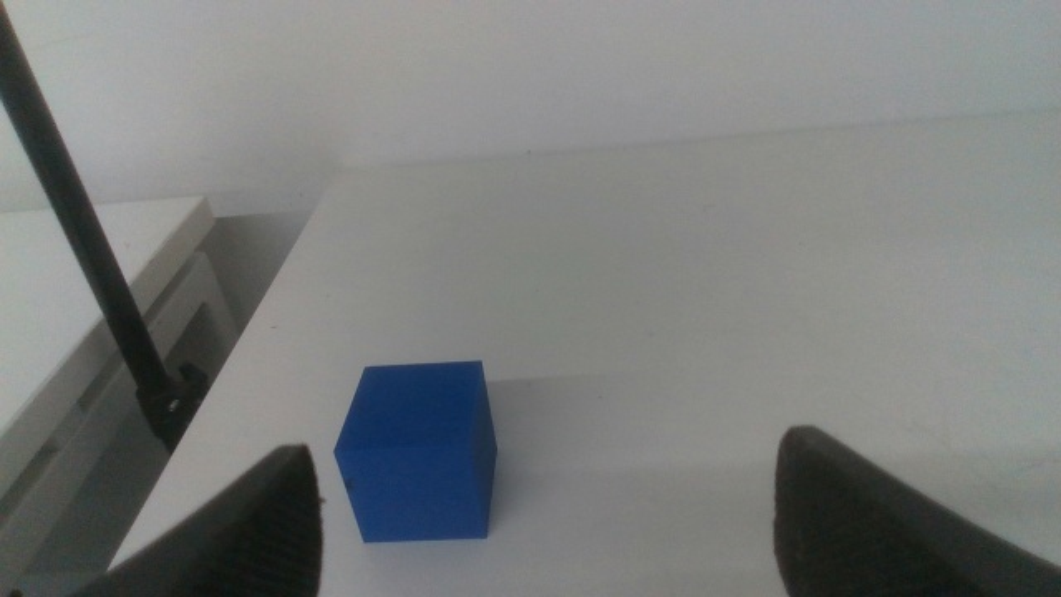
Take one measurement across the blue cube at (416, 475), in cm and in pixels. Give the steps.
Physical size ~ 6.4 cm
Opposite edges: (411, 365), (420, 539)
Size in the image = sqrt((420 - 411)**2 + (539 - 365)**2) = 174 px
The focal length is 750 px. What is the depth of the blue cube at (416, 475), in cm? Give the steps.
Distance = focal length * physical size / size in the image = 750 * 6.4 / 174 = 27.6 cm
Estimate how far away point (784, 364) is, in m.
0.355
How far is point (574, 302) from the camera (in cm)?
41.6
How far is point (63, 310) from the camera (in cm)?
44.4
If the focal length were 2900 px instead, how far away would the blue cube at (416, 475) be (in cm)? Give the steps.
Distance = focal length * physical size / size in the image = 2900 * 6.4 / 174 = 106.7 cm
